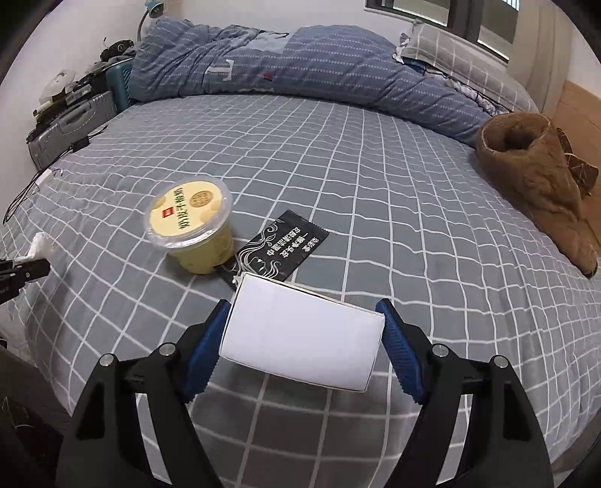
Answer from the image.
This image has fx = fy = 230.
### Tell me if the spot at pixel column 134, row 160 is nearer to the camera than 20 centimetres. Reply YES or NO.
NO

### Tell me if the spot at pixel column 369, row 59 is nearer to the camera than 34 centimetres. Reply YES or NO.
NO

### Tell me if the spot at pixel column 400, row 282 is nearer to the camera than 13 centimetres. Reply YES or NO.
NO

### Tell me if the spot at pixel column 295, row 108 is nearer to the camera than 45 centimetres. Reply YES or NO.
NO

### Tell me if the spot at pixel column 219, row 322 is nearer to the camera than 6 centimetres. Reply YES or NO.
NO

### Tell me if the spot at pixel column 456, row 315 is nearer to the camera than 48 centimetres. Reply YES or NO.
YES

